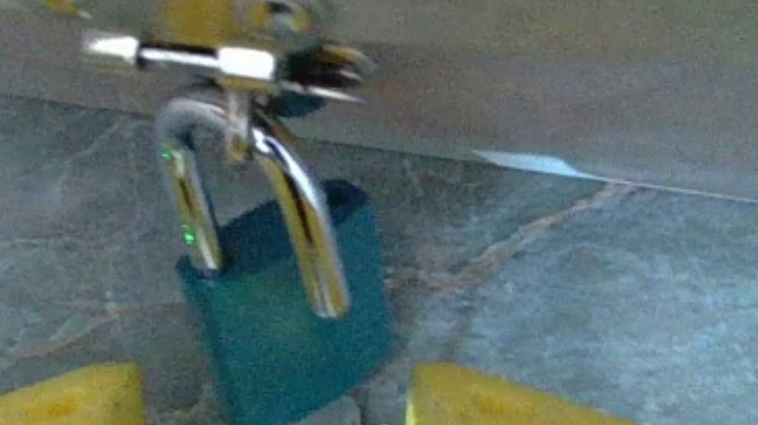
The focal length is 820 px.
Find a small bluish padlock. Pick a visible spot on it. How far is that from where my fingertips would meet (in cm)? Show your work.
Where the fingertips would meet: pixel (276, 401), depth ≈ 9.3 cm
Small bluish padlock: pixel (286, 288), depth ≈ 9.2 cm
Forward = object depth − fingertip depth = 9.2 − 9.3 = -0.1 cm
Right of the fingertips ≈ 0.1 cm
Down from the fingertips ≈ -1.3 cm
Total distance = √(forward² + right² + down²) = √((-0.1)² + 0.1² + (-1.3)²) = 1.3 cm
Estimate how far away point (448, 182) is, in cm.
12.1
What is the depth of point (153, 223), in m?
0.132
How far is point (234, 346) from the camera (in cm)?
9.4
